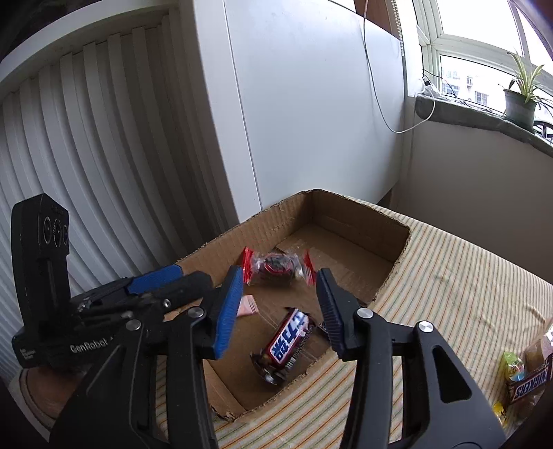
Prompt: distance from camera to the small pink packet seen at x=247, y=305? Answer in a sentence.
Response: The camera is 8.7 inches from the small pink packet seen at x=247, y=305.

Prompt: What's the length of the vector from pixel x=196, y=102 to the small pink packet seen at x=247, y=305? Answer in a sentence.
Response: I'd say 9.1 inches.

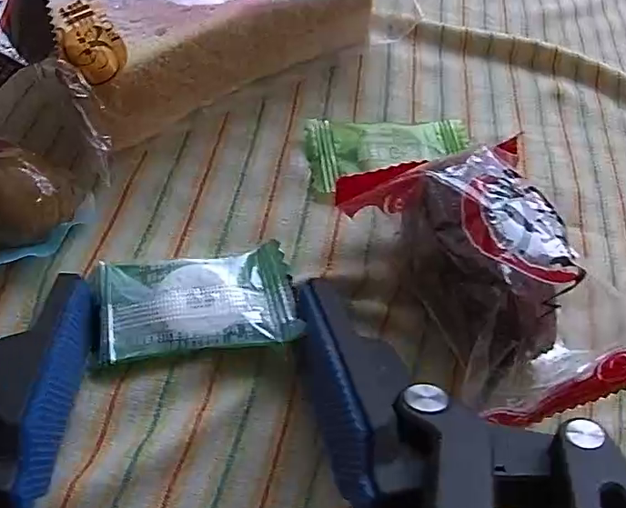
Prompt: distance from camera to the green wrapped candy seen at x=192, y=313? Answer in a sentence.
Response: The camera is 4.6 inches from the green wrapped candy seen at x=192, y=313.

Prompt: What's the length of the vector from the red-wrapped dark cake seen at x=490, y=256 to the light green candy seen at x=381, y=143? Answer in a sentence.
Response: I'd say 2.4 inches.

